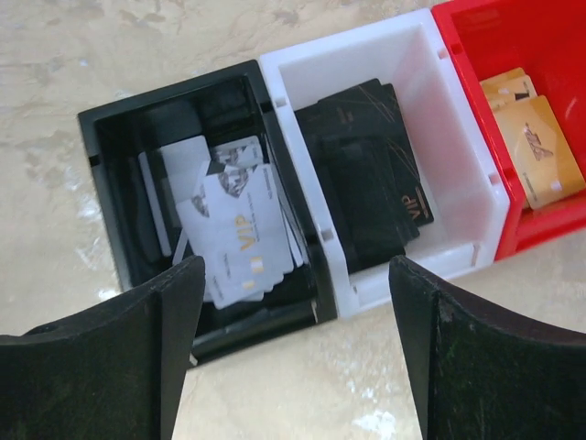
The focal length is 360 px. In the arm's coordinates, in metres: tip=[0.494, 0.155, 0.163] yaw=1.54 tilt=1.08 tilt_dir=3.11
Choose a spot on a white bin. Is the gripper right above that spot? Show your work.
White bin: pixel (399, 50)
Spot straight below the gripper: (297, 277)
Gap right in the picture ≈ 0.075 m
Gap up in the picture ≈ 0.161 m
Picture right, in the arm's axes = (cos(yaw), sin(yaw)) = (cos(1.54), sin(1.54)) = (0.031, 1.000)
Picture up, in the arm's axes = (-sin(yaw), cos(yaw)) = (-1.000, 0.031)
Move = gap right × picture right + gap up × picture up = 0.075 × (0.031, 1.000) + 0.161 × (-1.000, 0.031) = (-0.159, 0.080) m
Target = tip + move = (0.494, 0.155) + (-0.159, 0.080) = (0.335, 0.235) m
Length of the move = √((-0.159)² + 0.080²) = 0.178 m
Lined up (within 0.02 m)? 0.178 ≥ 0.02, so no
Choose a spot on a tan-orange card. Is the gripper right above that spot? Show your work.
Tan-orange card: pixel (540, 151)
Spot straight below the gripper: (297, 277)
Gap right in the picture ≈ 0.203 m
Gap up in the picture ≈ 0.103 m
Picture right, in the arm's axes = (cos(yaw), sin(yaw)) = (cos(1.54), sin(1.54)) = (0.031, 1.000)
Picture up, in the arm's axes = (-sin(yaw), cos(yaw)) = (-1.000, 0.031)
Move = gap right × picture right + gap up × picture up = 0.203 × (0.031, 1.000) + 0.103 × (-1.000, 0.031) = (-0.097, 0.206) m
Target = tip + move = (0.494, 0.155) + (-0.097, 0.206) = (0.397, 0.361) m
Length of the move = √((-0.097)² + 0.206²) = 0.228 m
Lined up (within 0.02 m)? 0.228 ≥ 0.02, so no
